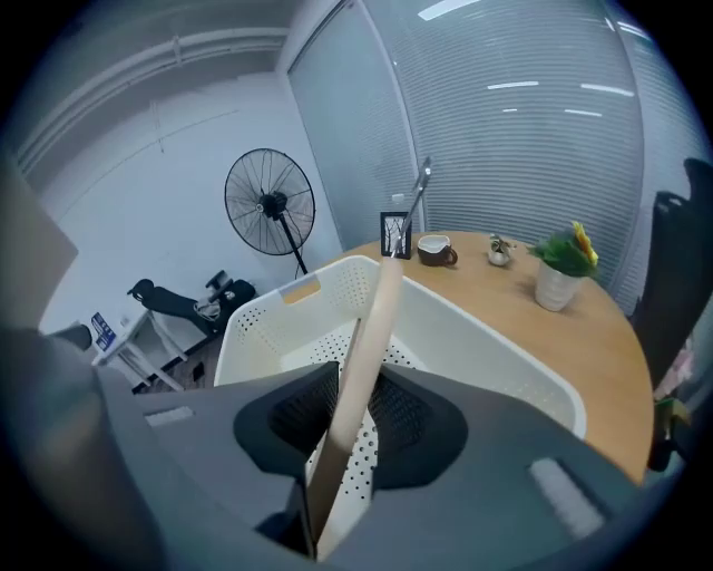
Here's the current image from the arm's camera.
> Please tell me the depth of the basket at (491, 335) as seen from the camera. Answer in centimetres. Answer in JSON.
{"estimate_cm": 11.1}
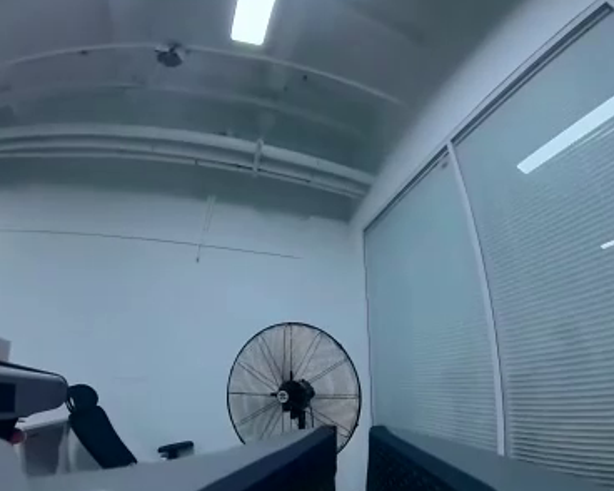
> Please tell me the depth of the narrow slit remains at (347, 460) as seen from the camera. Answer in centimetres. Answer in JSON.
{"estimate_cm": 133.2}
